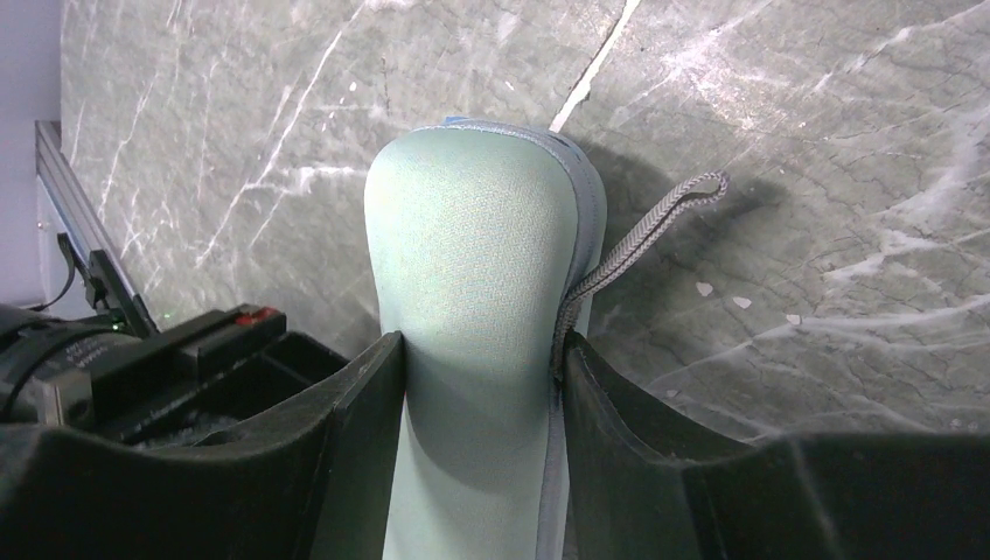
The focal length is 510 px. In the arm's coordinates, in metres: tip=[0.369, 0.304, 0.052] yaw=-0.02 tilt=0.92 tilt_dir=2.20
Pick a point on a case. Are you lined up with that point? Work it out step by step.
Case: at (479, 257)
Going straight down, the gripper lands at: (484, 341)
Offset right in the image ≈ 0.014 m
Offset up in the image ≈ 0.028 m
Image right, in the arm's axes = (cos(yaw), sin(yaw)) = (cos(-0.02), sin(-0.02)) = (1.000, -0.020)
Image up, in the arm's axes = (-sin(yaw), cos(yaw)) = (0.020, 1.000)
Move = offset right × image right + offset up × image up = 0.014 × (1.000, -0.020) + 0.028 × (0.020, 1.000) = (0.015, 0.028) m
Target = tip + move = (0.369, 0.304) + (0.015, 0.028) = (0.384, 0.332) m
Length of the move = √(0.015² + 0.028²) = 0.032 m
Lined up (within 0.02 m)? 0.032 ≥ 0.02, so no
